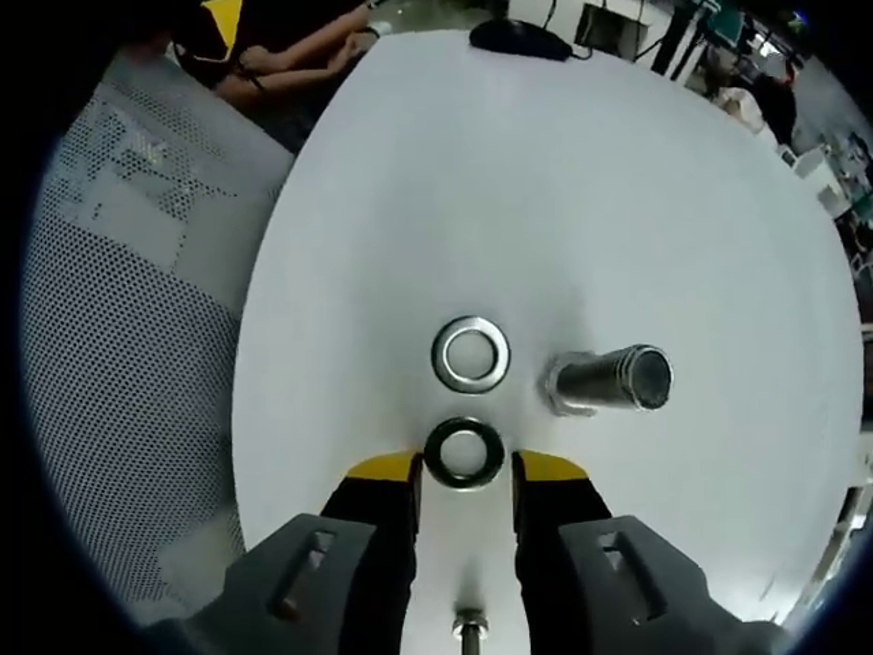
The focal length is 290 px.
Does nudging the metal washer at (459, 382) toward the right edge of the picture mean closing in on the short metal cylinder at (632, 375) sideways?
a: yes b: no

a

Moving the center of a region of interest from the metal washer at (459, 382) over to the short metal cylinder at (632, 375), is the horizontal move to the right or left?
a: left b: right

b

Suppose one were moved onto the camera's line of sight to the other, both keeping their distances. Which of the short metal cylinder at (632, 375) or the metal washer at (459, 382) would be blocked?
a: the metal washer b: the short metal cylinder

a

